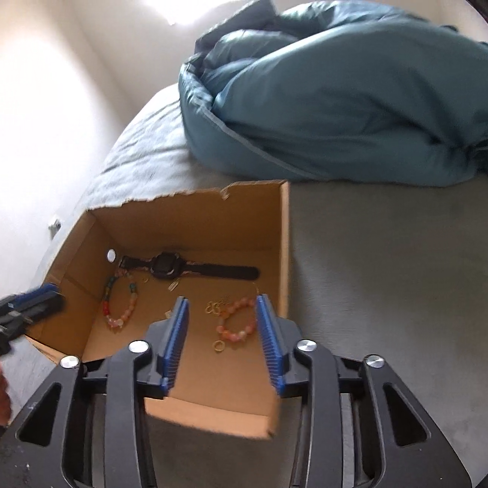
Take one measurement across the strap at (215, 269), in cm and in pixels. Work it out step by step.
Real size ≈ 10.6 cm
Endpoints: (183, 267), (259, 274)
Size in pixels = √((259 − 183)² + (274 − 267)²) = 76 px
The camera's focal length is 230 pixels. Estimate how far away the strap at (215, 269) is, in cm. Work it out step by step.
Distance = focal length × real size ÷ size in pixels = 230 × 10.6 ÷ 76 = 32.1 cm
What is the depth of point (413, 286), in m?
0.205
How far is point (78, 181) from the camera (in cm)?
127.4
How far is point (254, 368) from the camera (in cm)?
22.1
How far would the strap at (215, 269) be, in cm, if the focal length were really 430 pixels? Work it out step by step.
Distance = focal length × real size ÷ size in pixels = 430 × 10.6 ÷ 76 = 60.0 cm
